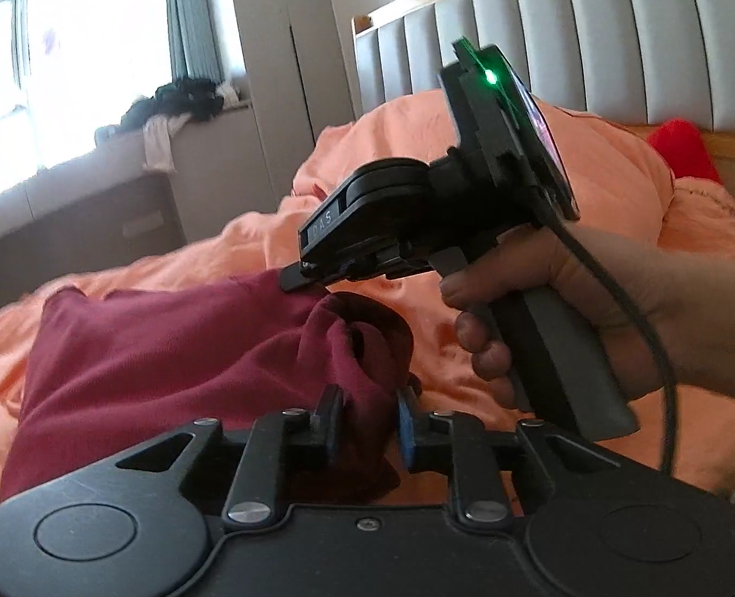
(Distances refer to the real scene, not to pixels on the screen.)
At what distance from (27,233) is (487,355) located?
2449 millimetres

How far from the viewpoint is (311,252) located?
0.206 meters

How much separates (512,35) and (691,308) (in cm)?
105.1

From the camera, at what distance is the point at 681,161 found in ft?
1.830

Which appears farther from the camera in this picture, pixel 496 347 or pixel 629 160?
pixel 629 160

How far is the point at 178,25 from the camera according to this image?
1.765 m

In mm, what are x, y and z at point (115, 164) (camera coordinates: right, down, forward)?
(-1105, -586, 1456)

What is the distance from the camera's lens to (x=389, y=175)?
0.161 meters

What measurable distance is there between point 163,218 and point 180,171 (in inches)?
23.35

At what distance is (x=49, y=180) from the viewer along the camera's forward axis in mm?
1300

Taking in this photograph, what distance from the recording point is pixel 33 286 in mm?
1719

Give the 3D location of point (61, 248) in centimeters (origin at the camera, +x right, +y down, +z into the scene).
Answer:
(-171.4, -28.0, 178.5)

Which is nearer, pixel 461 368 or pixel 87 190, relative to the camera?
pixel 461 368

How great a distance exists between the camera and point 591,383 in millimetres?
139

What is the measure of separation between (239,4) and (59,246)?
1.605 m

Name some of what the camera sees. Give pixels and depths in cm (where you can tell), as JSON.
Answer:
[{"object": "headboard", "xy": [607, 25], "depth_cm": 62.7}, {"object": "maroon garment", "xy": [176, 348]}]

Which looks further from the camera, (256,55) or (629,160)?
(256,55)

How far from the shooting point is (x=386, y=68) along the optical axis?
1304 mm
